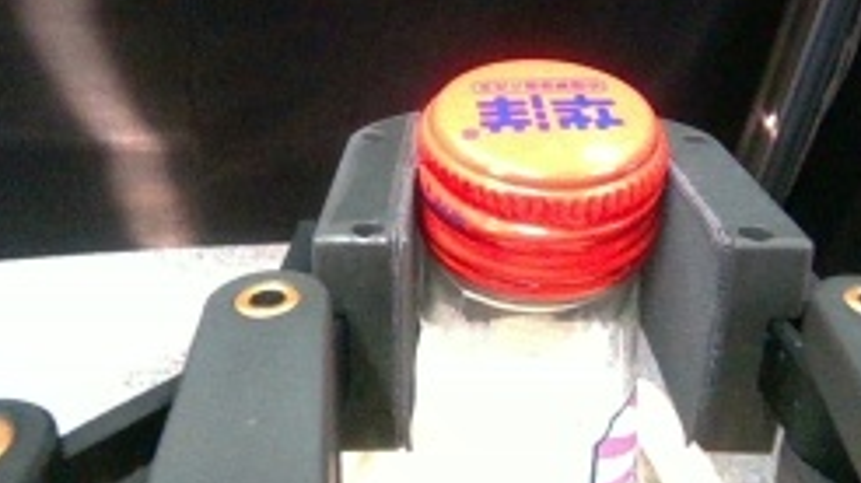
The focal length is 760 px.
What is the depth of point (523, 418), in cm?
9.3
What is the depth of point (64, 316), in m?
1.20
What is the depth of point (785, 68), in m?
1.34
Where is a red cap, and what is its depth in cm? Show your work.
Position in the image: (540, 141)
Edges: (421, 182), (663, 182)
Span in the image = 663 - 421 = 242 px
Real span ~ 2.8 cm
Distance from the camera = focal length * real span / span in the image = 760 * 2.8 / 242 = 8.8 cm
